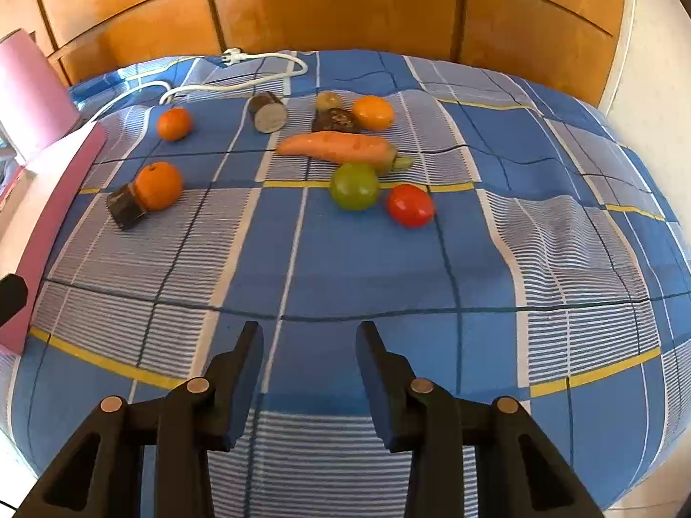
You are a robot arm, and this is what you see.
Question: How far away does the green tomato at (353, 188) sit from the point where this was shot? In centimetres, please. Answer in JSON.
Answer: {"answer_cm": 18.1}

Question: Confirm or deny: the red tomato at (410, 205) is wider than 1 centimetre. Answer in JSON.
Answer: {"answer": true}

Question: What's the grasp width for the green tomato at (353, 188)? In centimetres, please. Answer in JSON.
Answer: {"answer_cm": 3.2}

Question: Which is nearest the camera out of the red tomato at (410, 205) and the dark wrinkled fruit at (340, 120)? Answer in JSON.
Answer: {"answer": "red tomato"}

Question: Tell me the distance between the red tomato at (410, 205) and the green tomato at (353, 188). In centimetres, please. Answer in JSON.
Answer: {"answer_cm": 3.7}

